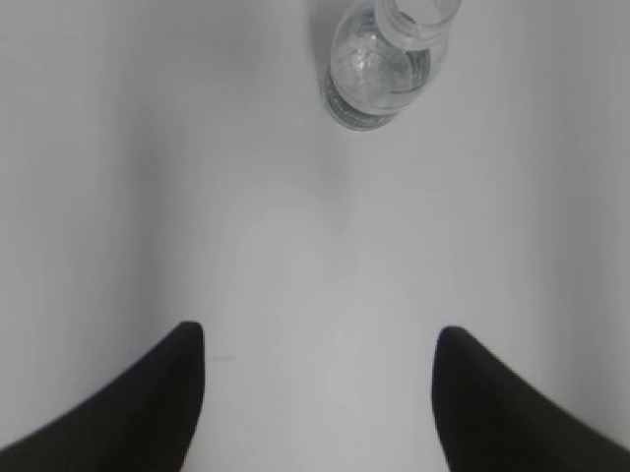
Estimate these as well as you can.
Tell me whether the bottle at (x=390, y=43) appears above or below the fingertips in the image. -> In the image, the bottle at (x=390, y=43) is above the fingertips.
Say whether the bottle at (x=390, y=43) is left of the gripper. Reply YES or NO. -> NO
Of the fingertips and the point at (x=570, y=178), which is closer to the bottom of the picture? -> The fingertips are nearer the bottom of the picture than the point at (x=570, y=178).
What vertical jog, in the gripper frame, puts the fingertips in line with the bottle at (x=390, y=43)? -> For the arm to point straight at the bottle at (x=390, y=43), its up/down shift in gripper coordinates is 6.8 centimeters up.
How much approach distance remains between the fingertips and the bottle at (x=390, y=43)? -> Counting only the direction the gripper points, the bottle at (x=390, y=43) is ahead of the jaw tips by 15.8 centimeters.
